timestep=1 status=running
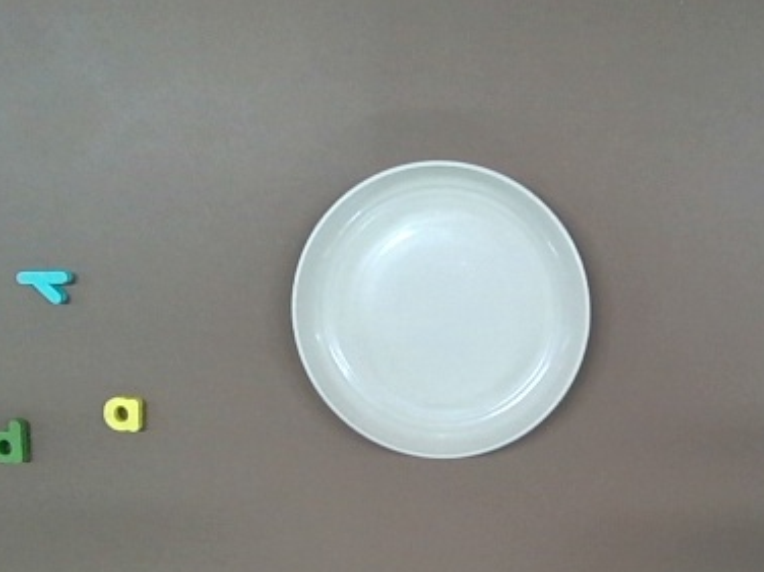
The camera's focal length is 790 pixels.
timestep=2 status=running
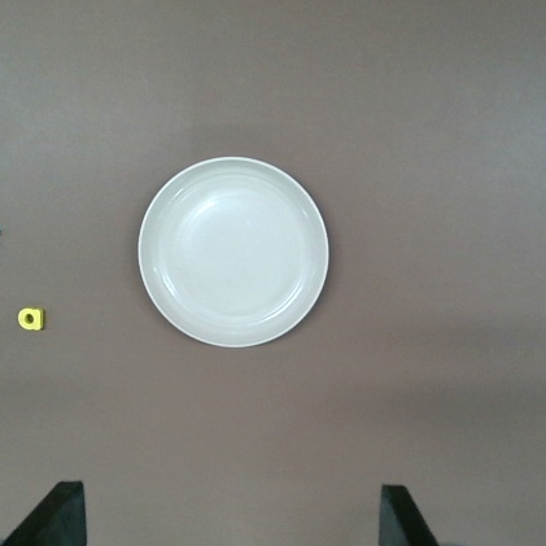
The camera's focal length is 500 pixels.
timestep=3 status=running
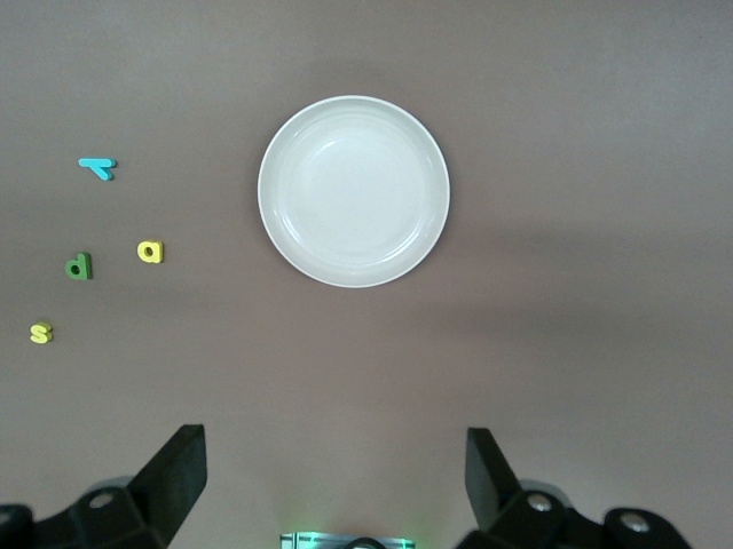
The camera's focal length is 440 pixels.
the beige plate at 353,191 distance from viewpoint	0.48m
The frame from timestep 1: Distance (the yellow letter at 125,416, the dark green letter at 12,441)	0.08m
